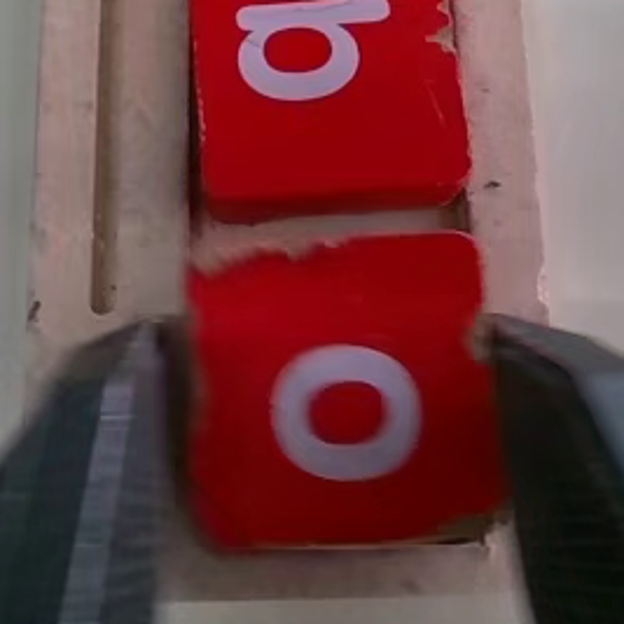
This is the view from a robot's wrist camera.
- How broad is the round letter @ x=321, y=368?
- 14 mm
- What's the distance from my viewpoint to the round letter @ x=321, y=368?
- 91 mm
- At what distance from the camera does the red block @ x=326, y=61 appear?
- 107 mm
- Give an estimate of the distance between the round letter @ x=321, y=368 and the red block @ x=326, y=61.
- 37 mm
